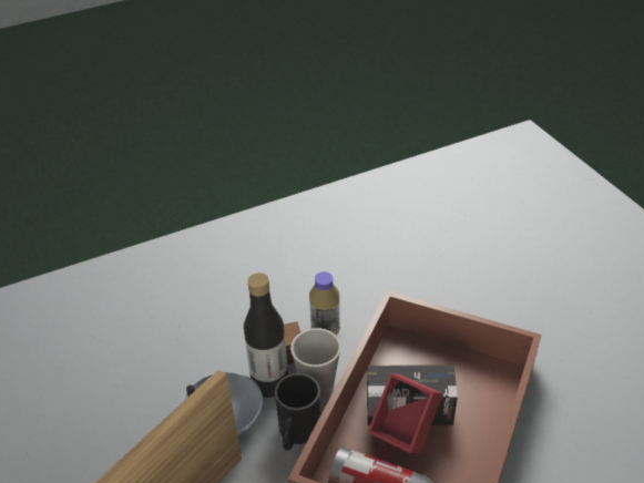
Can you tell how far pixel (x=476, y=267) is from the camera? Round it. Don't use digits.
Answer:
one hundred forty-two centimetres
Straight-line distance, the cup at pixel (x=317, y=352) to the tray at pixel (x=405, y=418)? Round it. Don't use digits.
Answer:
nineteen centimetres
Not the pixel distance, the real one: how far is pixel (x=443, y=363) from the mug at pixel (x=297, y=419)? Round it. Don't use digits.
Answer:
twenty-eight centimetres
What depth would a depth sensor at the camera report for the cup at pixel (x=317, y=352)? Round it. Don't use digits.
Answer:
one hundred twenty-two centimetres
